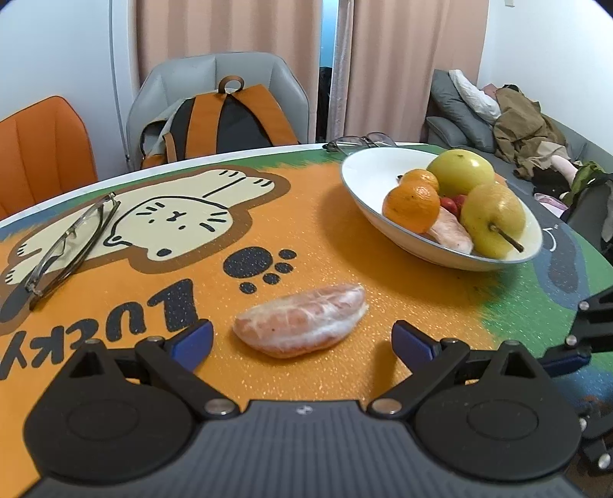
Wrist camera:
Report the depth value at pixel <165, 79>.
The range from the camera to pixel <165, 79> is 0.57 m.

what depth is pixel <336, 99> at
From where the picture was taken, pixel <336, 99> is about 1.41 m away.

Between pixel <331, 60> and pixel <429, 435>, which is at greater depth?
Of pixel <331, 60> and pixel <429, 435>, the more remote from the camera is pixel <331, 60>.

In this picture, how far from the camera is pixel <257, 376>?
The image puts pixel <257, 376> at a depth of 0.13 m.

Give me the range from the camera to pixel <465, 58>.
The image puts pixel <465, 58> at a depth of 1.59 m.

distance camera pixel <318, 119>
Pixel <318, 119> lies at roughly 1.56 m from the camera.

